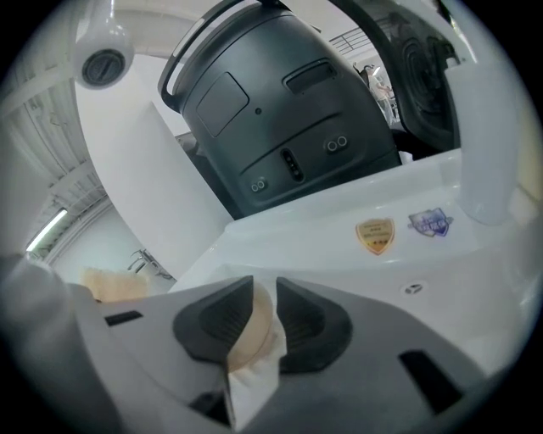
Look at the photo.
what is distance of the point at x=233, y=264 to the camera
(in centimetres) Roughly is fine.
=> 22 cm
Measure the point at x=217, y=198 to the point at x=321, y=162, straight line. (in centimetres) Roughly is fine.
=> 31 cm
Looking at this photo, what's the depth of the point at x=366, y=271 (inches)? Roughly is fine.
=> 3 in
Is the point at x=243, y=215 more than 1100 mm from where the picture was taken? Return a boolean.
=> false
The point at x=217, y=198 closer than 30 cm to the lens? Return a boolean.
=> false
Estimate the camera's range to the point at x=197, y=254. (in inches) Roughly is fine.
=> 12 in
